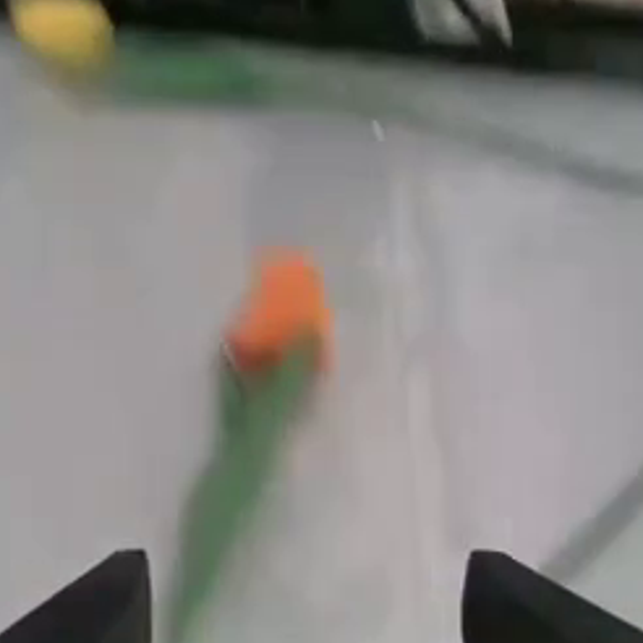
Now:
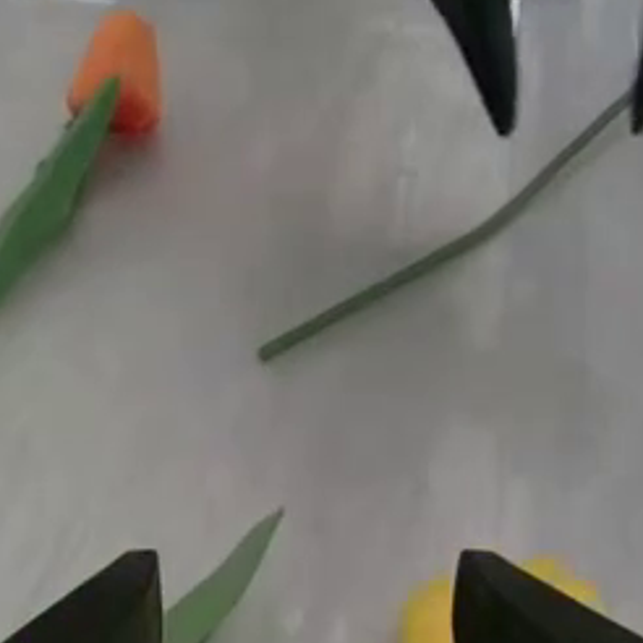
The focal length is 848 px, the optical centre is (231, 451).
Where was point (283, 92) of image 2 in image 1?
[422, 306]
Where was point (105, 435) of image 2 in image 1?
out of view
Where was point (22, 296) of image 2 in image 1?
[237, 558]
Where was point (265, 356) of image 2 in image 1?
hidden
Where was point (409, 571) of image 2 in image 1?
out of view
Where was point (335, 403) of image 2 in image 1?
out of view
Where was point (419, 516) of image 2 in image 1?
out of view
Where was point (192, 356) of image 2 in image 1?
[439, 618]
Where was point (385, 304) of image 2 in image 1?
[606, 542]
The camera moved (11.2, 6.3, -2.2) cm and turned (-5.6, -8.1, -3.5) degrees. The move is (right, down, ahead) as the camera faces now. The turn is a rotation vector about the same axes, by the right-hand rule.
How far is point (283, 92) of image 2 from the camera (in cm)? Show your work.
In image 1: (422, 306)
Lens distortion: small
Without the rotation = (422, 306) rotated by (5.6, 8.1, 3.5) degrees = (571, 227)
Shift in x = 571 - 283 = 288 px
Pixels from centre = 571 - 231 = 340 px
Depth = (focal length * move right - pixels from centre * move ahead) / shift = (848 * 11.2 - 340 * (-2.2)) / 288 = (9497.6 - (-748)) / 288 = 10245.6 / 288 = 35.6 cm
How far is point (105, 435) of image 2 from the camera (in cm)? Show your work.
In image 1: out of view, so can't triangulate
Depth by eye: about 26.1 cm
